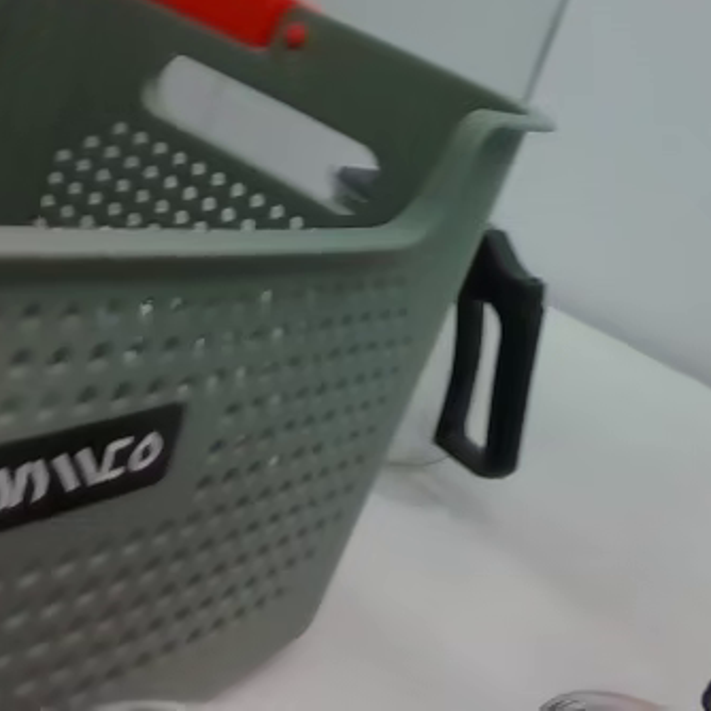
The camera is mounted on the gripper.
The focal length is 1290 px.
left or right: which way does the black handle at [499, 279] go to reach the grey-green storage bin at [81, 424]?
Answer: Left
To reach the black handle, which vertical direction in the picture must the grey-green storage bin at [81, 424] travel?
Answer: Up
